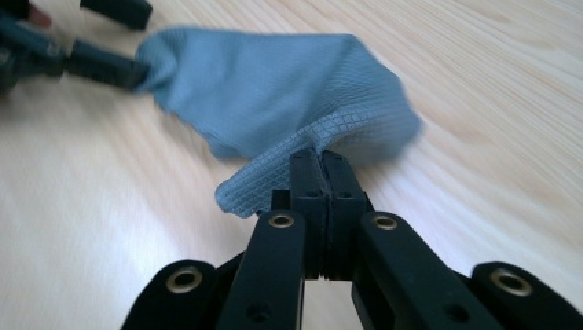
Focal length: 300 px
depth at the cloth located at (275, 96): 17 cm.
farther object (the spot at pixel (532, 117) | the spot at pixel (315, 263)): The spot at pixel (532, 117).
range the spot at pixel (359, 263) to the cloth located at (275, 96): 12 cm.
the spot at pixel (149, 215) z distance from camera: 16 cm.
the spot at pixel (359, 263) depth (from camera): 7 cm.
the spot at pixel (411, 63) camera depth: 20 cm.
